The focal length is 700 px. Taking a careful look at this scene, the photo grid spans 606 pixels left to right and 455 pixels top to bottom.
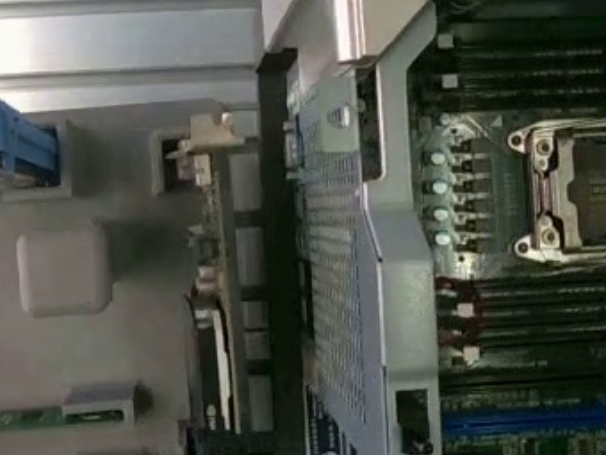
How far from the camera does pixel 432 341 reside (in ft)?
0.72

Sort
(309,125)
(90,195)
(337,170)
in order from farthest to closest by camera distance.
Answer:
(90,195)
(309,125)
(337,170)

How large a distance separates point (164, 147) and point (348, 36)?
137mm

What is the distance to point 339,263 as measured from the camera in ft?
0.90

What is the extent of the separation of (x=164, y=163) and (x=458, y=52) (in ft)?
0.53

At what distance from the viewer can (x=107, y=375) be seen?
361mm

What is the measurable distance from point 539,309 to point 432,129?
0.11m

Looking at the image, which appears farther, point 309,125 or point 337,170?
point 309,125

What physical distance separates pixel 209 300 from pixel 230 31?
153mm

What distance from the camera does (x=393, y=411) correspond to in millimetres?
220

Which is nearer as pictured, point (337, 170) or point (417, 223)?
point (417, 223)

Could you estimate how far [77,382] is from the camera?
35.8 cm

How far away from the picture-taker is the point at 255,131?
0.38 meters

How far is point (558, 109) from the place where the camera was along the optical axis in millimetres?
385

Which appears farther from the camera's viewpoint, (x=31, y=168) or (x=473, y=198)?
(x=473, y=198)

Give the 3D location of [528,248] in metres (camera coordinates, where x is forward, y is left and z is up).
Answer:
(0.385, -0.116, -0.011)

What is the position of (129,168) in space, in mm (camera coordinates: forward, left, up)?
(362, 92, 31)

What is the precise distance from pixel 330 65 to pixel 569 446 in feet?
0.86

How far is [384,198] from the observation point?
233 millimetres

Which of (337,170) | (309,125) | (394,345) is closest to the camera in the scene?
(394,345)

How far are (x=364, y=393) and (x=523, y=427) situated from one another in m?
0.17

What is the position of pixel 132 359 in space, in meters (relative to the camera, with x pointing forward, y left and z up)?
(0.363, 0.089, -0.069)

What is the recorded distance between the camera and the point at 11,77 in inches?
14.05
